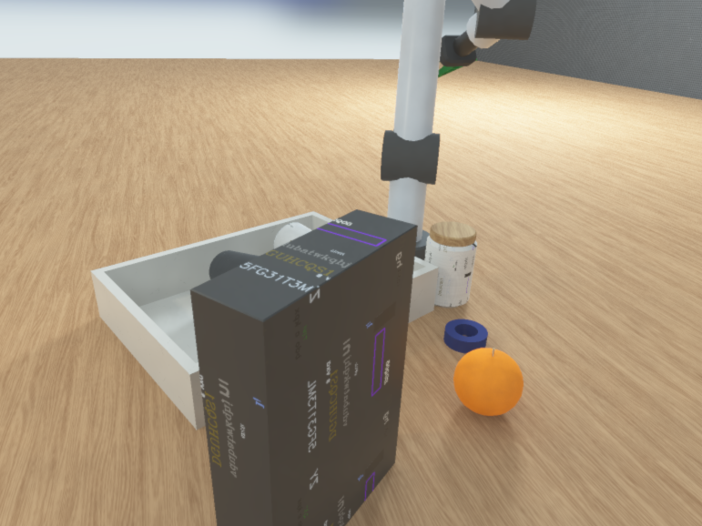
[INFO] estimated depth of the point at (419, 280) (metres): 0.76
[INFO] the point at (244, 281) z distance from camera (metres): 0.32
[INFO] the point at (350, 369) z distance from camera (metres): 0.39
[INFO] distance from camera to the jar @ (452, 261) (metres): 0.78
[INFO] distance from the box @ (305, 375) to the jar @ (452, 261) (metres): 0.48
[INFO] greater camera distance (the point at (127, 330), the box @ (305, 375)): point at (127, 330)
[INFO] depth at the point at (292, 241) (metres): 0.38
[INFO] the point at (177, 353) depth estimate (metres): 0.57
